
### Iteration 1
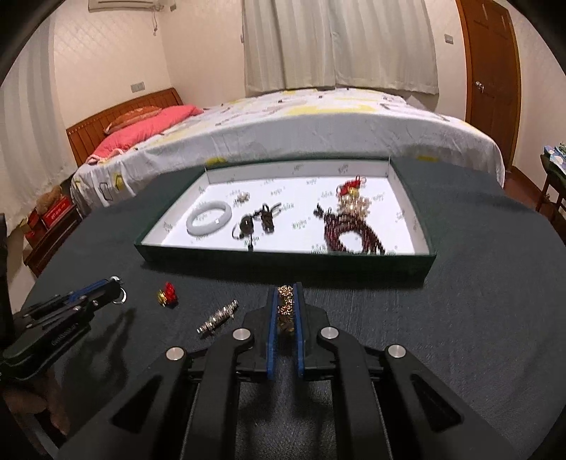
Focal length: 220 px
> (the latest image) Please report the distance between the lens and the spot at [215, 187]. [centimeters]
Along the camera's viewing axis, the spot at [215, 187] is 37.6 centimeters out.
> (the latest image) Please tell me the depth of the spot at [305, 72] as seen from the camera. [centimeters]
Looking through the camera, the spot at [305, 72] is about 138.6 centimeters away.

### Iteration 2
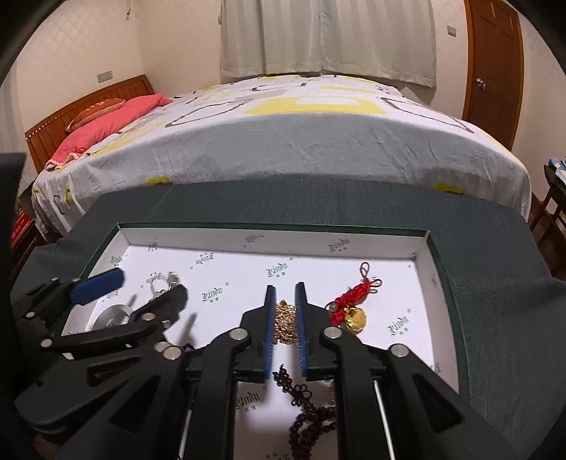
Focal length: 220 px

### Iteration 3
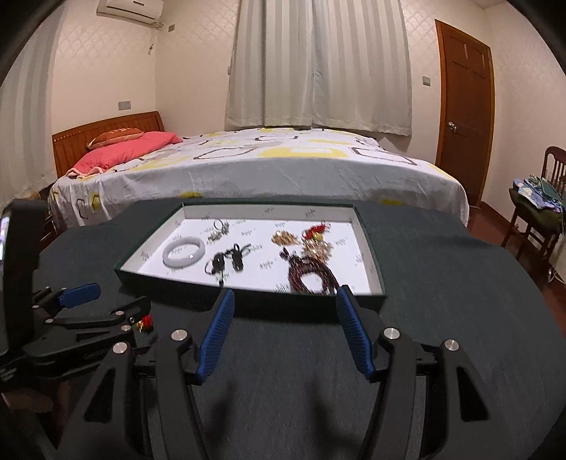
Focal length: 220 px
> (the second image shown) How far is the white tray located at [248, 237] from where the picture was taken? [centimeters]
The white tray located at [248, 237] lies at roughly 18.5 centimeters from the camera.
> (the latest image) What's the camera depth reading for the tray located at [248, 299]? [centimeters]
Seen from the camera, the tray located at [248, 299] lies at a depth of 20.1 centimeters.
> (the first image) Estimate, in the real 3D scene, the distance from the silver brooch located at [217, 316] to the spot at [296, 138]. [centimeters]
The silver brooch located at [217, 316] and the spot at [296, 138] sit about 46.1 centimeters from each other.
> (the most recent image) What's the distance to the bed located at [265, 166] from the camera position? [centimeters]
The distance from the camera to the bed located at [265, 166] comes out to 55.1 centimeters.
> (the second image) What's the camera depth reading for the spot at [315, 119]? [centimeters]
The range from the camera to the spot at [315, 119] is 29.6 centimeters.
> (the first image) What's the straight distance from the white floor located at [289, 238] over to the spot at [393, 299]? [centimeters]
Going straight from the white floor located at [289, 238] to the spot at [393, 299] covers 12.8 centimeters.
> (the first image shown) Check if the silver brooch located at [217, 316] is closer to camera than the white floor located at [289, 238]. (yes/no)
Yes.
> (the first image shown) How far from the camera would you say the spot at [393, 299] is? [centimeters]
The range from the camera to the spot at [393, 299] is 16.4 centimeters.
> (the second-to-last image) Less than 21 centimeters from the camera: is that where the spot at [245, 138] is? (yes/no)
No.
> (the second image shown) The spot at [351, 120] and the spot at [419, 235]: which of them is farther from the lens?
Of the pair the spot at [351, 120] and the spot at [419, 235], the one farther out is the spot at [351, 120].
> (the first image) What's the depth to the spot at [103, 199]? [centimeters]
Measured from the camera, the spot at [103, 199] is 80.5 centimeters away.
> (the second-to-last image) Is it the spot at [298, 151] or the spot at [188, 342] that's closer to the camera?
Between the spot at [298, 151] and the spot at [188, 342], the lens is nearest to the spot at [188, 342].
